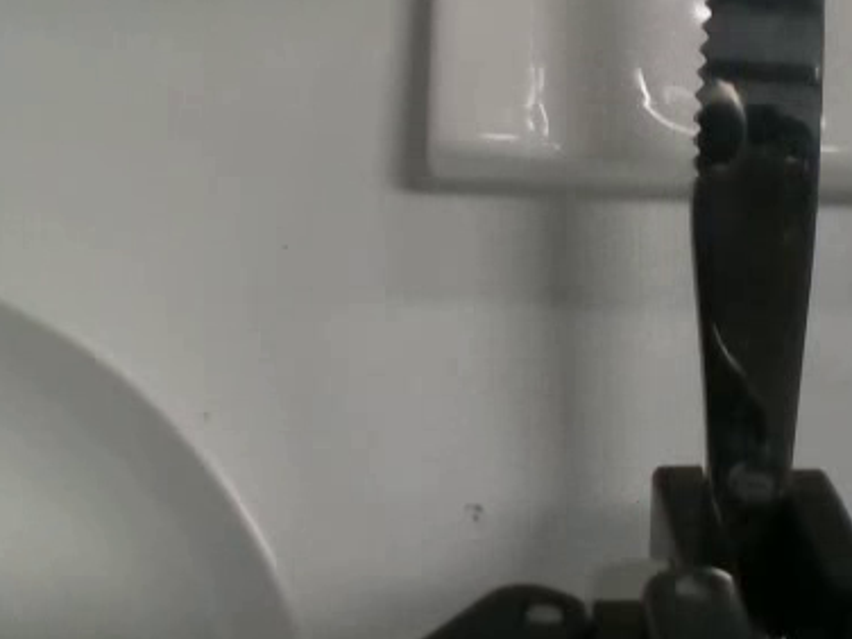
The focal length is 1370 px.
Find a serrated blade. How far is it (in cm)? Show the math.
Location: (757, 141)
Endpoints: (699, 140), (819, 147)
Apparent size = sqrt((819 - 699)**2 + (147 - 140)**2) = 120 px
Physical size ~ 1.5 cm
Depth = focal length * physical size / apparent size = 1370 * 1.5 / 120 = 17.1 cm
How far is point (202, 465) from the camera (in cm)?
22.6
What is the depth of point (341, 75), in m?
0.251
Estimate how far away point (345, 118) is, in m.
0.251
